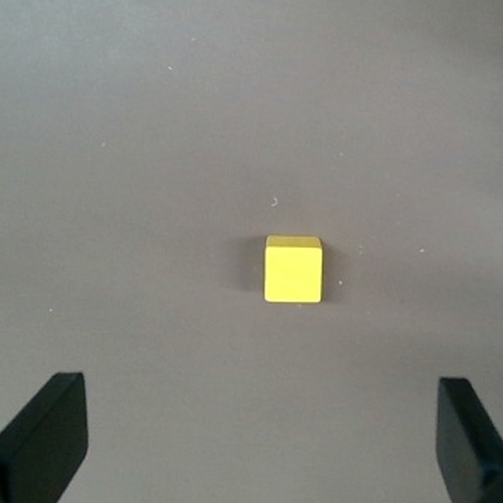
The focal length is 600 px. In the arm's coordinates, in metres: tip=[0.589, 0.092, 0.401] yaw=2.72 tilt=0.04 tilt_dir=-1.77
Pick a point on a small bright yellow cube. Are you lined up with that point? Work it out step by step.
Small bright yellow cube: at (294, 257)
Going straight down, the gripper lands at: (295, 203)
Gap right in the image ≈ 0.000 m
Gap up in the image ≈ -0.041 m
Image right, in the arm's axes = (cos(yaw), sin(yaw)) = (cos(2.72), sin(2.72)) = (-0.912, 0.409)
Image up, in the arm's axes = (-sin(yaw), cos(yaw)) = (-0.409, -0.912)
Move = gap right · image right + gap up · image up = 0.000 · (-0.912, 0.409) + (-0.041) · (-0.409, -0.912) = (0.017, 0.037) m
Goal = tip + move = (0.589, 0.092) + (0.017, 0.037) = (0.606, 0.129) m
Distance to move = √(0.017² + 0.037²) = 0.041 m
Lined up (within 0.02 m)? 0.041 ≥ 0.02, so no
